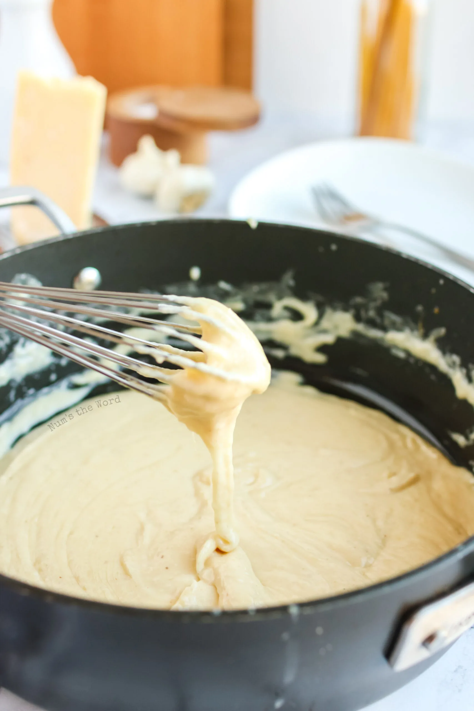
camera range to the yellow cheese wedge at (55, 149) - 77.6 centimeters
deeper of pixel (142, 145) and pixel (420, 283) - Pixel (142, 145)
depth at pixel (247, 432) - 68.2 centimeters
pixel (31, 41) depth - 84.7 centimeters
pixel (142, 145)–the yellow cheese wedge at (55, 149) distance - 10.4 centimeters
